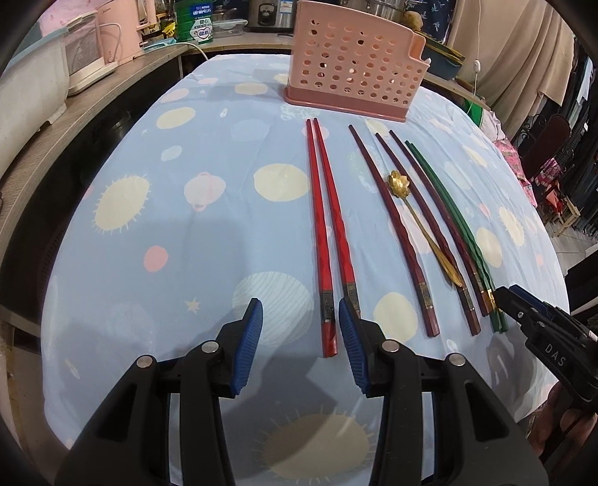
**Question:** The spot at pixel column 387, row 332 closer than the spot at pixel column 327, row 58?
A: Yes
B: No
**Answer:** A

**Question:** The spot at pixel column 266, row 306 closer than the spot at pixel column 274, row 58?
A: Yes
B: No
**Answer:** A

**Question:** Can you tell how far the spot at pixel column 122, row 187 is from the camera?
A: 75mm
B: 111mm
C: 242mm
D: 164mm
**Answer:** D

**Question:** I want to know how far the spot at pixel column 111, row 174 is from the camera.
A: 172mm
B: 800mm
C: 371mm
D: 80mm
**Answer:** A

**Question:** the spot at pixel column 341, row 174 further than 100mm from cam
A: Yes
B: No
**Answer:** A

